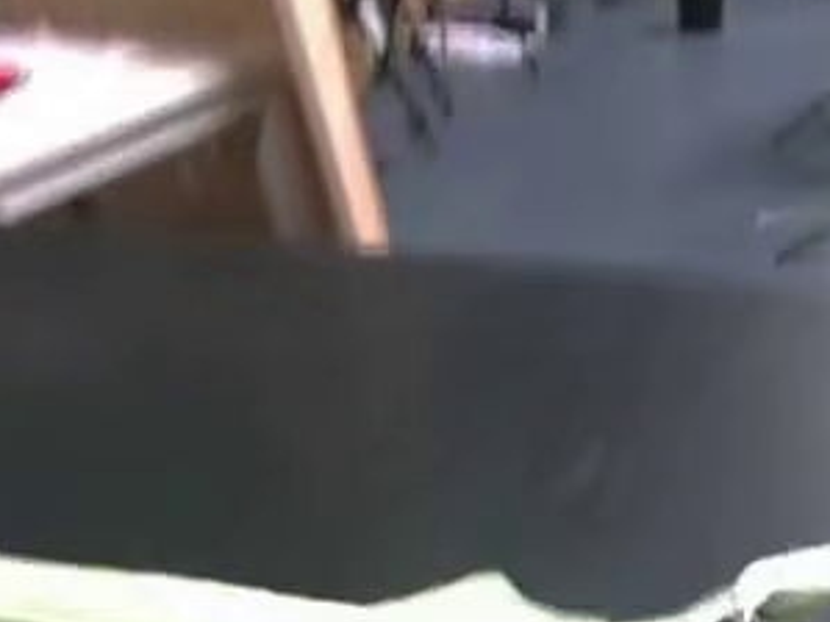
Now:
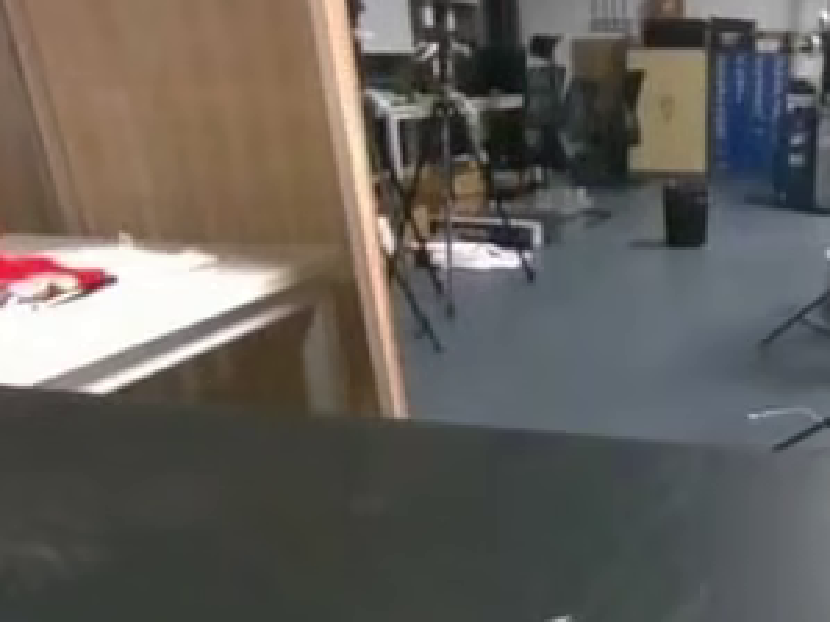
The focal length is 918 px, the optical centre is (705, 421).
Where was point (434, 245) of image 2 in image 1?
[428, 31]
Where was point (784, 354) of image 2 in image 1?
[798, 150]
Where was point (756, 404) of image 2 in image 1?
[767, 203]
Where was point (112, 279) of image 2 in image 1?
[26, 76]
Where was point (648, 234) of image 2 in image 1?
[659, 16]
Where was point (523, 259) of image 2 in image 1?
[526, 46]
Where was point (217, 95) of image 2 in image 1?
out of view
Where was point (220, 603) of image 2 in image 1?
[80, 460]
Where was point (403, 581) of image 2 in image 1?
[281, 434]
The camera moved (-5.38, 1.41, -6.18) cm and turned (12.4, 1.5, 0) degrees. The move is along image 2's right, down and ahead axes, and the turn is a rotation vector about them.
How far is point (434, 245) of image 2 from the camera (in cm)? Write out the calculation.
Same point in image 1: (428, 31)
Lens distortion: small
Without the rotation = (428, 31) rotated by (-12.4, -1.5, 0) degrees = (420, 247)
Parallax in x = 420 - 434 = -14 px
Pixels from centre = 420 - 705 = -285 px
Depth = (focal length · move right - pixels from centre · move ahead) / parallax = (918 · (-5.38) - (-285) · (-6.18)) / (-14) = (-4938.84 - 1761.3) / (-14) = -6700.14 / (-14) = 478.6 cm
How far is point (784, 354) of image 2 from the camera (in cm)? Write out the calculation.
Same point in image 1: (798, 150)
Lens distortion: small
Without the rotation = (798, 150) rotated by (-12.4, -1.5, 0) degrees = (771, 356)
Parallax in x = 771 - 784 = -13 px
Pixels from centre = 771 - 705 = 66 px
Depth = (focal length · move right - pixels from centre · move ahead) / parallax = (918 · (-5.38) - 66 · (-6.18)) / (-13) = (-4938.84 - (-407.88)) / (-13) = -4530.96 / (-13) = 348.5 cm
